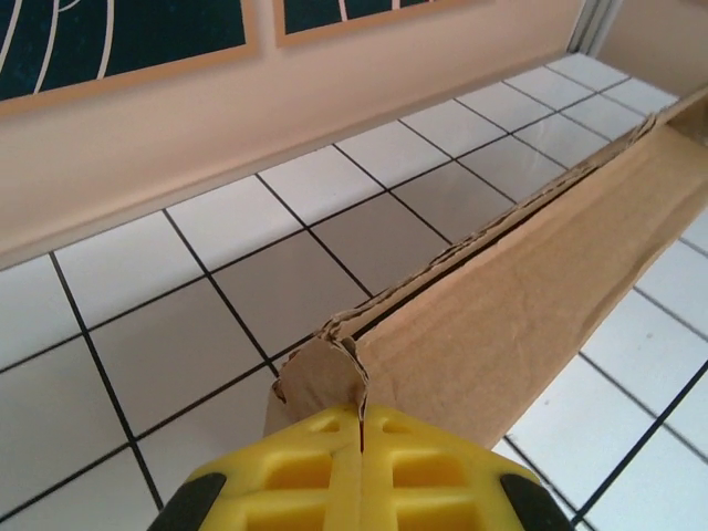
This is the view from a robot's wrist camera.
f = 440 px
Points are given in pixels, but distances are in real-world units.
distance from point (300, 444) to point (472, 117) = 55.8 centimeters
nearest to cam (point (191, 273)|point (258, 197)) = point (191, 273)
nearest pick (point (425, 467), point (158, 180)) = point (425, 467)
